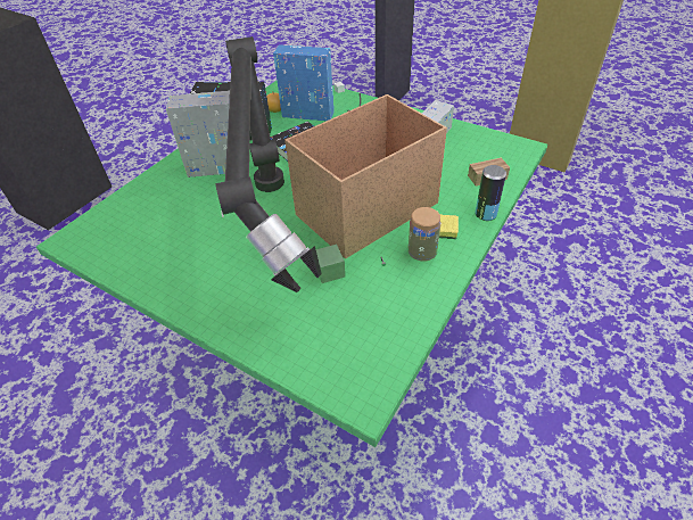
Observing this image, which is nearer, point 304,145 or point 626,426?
point 304,145

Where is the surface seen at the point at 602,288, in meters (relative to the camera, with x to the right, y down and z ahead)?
(0.974, 0.108, 1.928)

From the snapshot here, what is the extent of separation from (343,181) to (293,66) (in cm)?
62.5

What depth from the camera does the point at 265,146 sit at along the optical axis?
125.9 cm

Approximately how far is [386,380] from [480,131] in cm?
88.1

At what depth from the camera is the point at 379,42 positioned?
254.7cm

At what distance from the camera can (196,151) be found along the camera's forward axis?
4.378 ft

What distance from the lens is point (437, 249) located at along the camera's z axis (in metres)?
1.14

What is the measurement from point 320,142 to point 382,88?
1.70m

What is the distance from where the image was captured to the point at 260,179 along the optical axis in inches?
51.84

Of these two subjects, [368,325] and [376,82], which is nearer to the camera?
[368,325]

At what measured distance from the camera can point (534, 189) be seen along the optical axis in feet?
7.69

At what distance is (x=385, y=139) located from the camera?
131.5 cm

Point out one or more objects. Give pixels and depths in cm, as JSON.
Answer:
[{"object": "box", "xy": [304, 82], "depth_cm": 148.3}, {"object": "can", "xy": [489, 192], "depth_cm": 116.0}, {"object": "block", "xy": [330, 263], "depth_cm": 107.7}]

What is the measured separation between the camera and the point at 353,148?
4.125ft

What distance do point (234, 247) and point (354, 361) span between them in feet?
1.37

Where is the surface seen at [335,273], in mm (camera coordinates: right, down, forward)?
(-25, 29, 1100)
